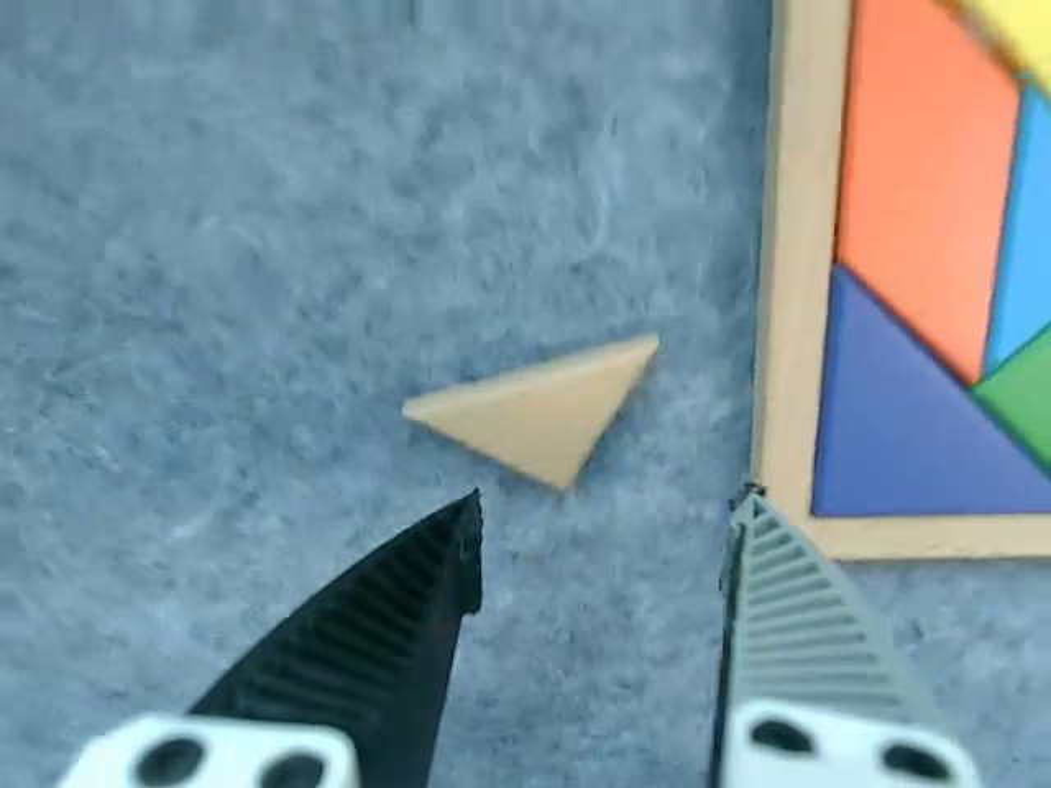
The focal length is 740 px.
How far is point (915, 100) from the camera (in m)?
0.115
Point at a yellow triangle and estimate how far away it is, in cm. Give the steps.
Location: (537, 419)
Endpoints: (528, 368), (561, 488)
Size in pixels = √((561 - 528)² + (488 - 368)²) = 124 px
Real size ≈ 2.5 cm
Distance = focal length · real size / size in pixels = 740 · 2.5 / 124 = 14.9 cm
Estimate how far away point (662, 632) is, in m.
0.161
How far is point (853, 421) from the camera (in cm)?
13.3
